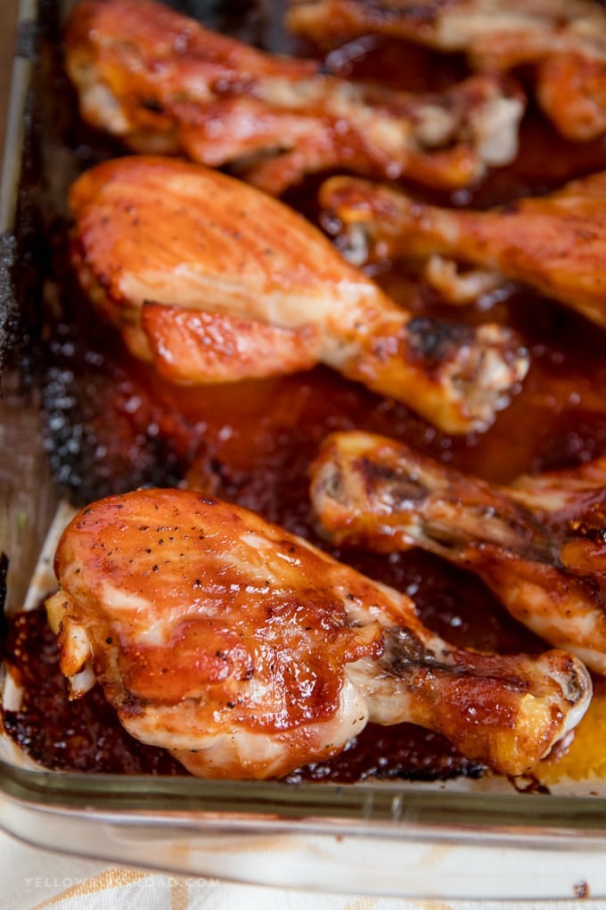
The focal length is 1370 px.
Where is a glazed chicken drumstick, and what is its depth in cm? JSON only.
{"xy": [276, 646], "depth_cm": 31.5}
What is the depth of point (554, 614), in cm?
33.9
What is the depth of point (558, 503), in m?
0.349
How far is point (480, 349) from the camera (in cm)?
36.8
